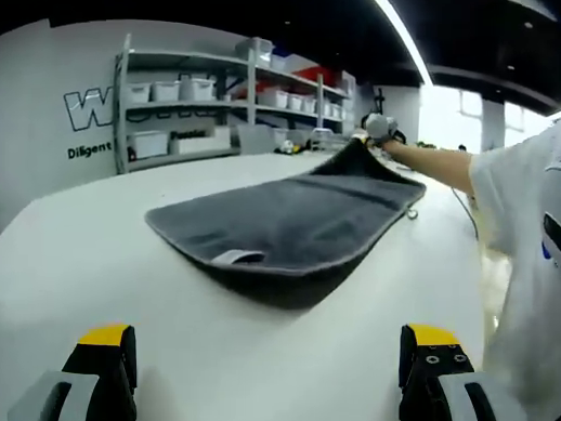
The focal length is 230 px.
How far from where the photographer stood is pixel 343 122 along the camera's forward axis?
465.6 cm

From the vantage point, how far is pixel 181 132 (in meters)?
2.623

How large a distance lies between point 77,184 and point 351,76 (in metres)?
6.000

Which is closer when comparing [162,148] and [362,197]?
[362,197]

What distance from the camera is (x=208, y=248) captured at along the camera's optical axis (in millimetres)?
251

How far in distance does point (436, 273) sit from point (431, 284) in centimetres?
3.0

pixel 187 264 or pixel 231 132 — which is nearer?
pixel 187 264

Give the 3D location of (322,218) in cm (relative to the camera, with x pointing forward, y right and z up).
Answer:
(36.0, 6.6, -1.1)

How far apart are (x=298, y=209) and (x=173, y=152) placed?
2.400 meters

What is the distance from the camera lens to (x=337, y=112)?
162.64 inches

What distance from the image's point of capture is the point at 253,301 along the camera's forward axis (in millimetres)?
182

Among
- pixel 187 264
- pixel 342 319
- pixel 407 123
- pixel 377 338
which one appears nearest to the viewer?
pixel 377 338

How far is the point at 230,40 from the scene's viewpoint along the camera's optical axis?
8.861 ft

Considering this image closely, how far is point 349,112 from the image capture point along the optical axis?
467.2 centimetres

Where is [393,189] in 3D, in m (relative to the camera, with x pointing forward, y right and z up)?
(0.566, 0.304, 0.060)

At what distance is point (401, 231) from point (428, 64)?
233.95 inches

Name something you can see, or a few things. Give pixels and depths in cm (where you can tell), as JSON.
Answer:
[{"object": "small white label", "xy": [240, 258]}, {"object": "white table", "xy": [78, 251], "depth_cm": 22.9}, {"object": "dark grey towel", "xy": [284, 224], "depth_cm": 33.1}]

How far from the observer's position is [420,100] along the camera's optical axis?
15.665 feet
